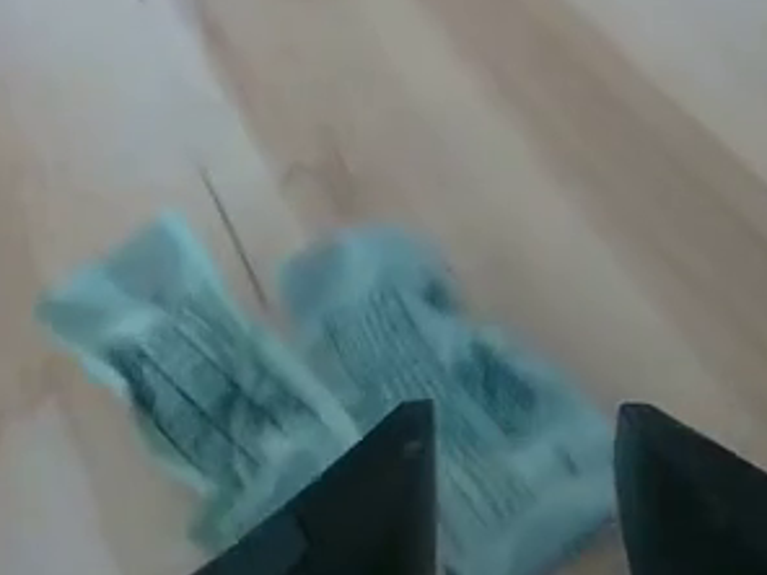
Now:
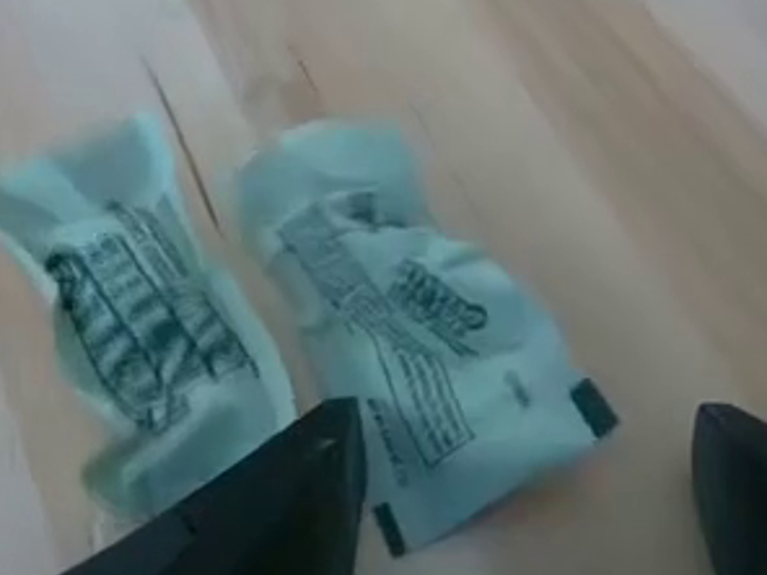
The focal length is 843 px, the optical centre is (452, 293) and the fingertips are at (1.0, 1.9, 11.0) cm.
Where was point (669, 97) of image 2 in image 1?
[678, 163]
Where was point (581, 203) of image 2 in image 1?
[604, 275]
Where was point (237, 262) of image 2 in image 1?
[283, 328]
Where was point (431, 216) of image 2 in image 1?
[464, 296]
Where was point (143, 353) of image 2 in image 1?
[211, 419]
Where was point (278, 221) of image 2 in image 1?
[318, 310]
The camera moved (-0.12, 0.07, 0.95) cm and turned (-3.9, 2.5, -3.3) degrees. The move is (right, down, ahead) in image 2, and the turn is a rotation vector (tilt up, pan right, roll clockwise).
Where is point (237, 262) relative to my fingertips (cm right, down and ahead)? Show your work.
In image 1: (283, 328)
Lens distortion: small
With the camera's turn undone = (283, 328) rotated by (3.9, -2.5, 3.3) degrees = (244, 260)
Disparity in x = 244 − 237 = 7 px, too small to triangulate
Estimated depth ≈ 12.2 cm
Right of the camera = (x − centre x) × depth / focal length = (237 − 452) × 12.2 / 843 = -3.1 cm
Down from the camera = (y − centre y) × depth / focal length = (262 − 293) × 12.2 / 843 = -0.4 cm
Offset = (right, down, depth) − fingertips = (-3.1, -0.4, 12.2) − (1.0, 1.9, 11.0) = (-4.1, -2.3, 1.2) cm
Between the fingers? no
